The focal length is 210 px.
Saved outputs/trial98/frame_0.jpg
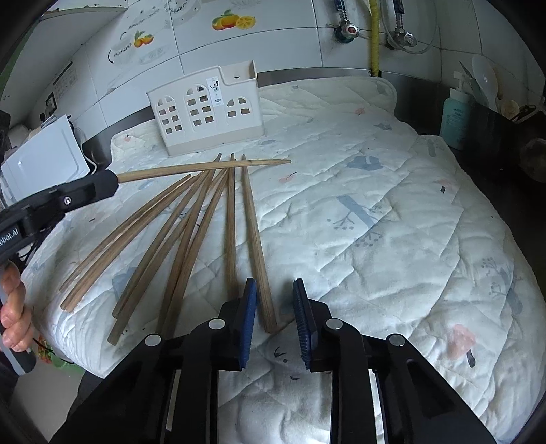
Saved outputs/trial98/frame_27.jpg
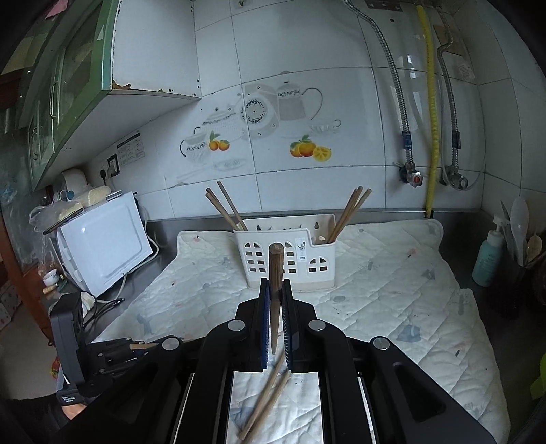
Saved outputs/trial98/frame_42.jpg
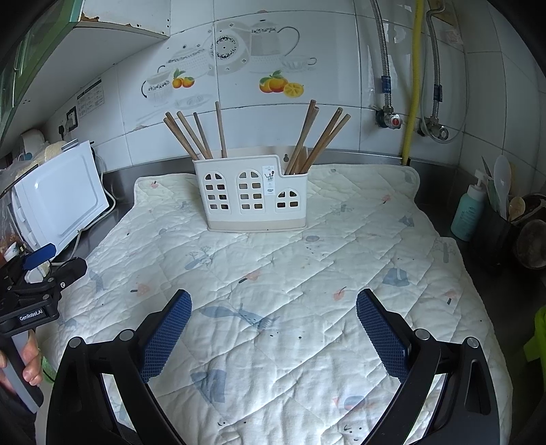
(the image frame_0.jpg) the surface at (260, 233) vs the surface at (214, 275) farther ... the surface at (260, 233)
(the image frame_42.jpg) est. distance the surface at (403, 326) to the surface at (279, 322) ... 18.2 cm
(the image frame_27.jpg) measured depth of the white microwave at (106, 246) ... 49.9 cm
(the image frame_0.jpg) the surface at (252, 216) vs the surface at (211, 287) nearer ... the surface at (211, 287)
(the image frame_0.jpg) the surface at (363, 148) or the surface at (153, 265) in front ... the surface at (153, 265)
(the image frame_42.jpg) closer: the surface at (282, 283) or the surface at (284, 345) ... the surface at (284, 345)
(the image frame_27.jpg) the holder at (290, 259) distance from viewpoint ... 39.6 cm
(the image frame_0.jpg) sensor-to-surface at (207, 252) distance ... 16.1 cm
